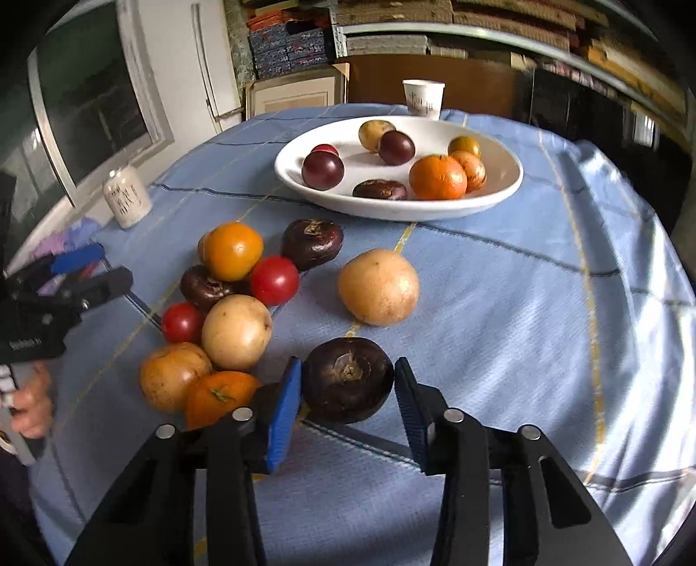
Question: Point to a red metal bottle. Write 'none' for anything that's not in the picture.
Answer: none

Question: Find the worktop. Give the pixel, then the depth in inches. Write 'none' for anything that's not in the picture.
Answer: (x=500, y=296), 6 inches

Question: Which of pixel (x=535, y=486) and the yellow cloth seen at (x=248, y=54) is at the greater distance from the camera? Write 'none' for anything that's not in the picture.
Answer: none

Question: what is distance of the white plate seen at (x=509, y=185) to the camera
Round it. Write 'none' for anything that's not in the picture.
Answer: The depth of the white plate seen at (x=509, y=185) is 7 inches.

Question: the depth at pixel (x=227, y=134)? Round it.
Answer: By my estimate, pixel (x=227, y=134) is 20 inches from the camera.

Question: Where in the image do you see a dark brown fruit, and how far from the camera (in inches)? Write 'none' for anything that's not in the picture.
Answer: (x=347, y=380), 4 inches

